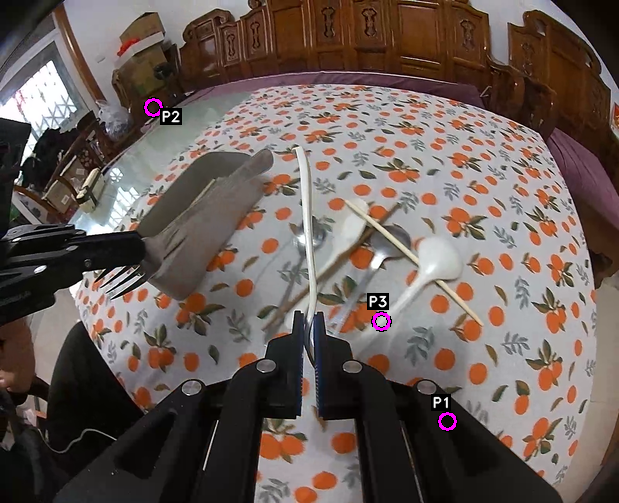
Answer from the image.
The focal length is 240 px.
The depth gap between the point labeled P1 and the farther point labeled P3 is 15.5cm.
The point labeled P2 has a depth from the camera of 127.0cm.
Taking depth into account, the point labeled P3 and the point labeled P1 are 15.7cm apart.
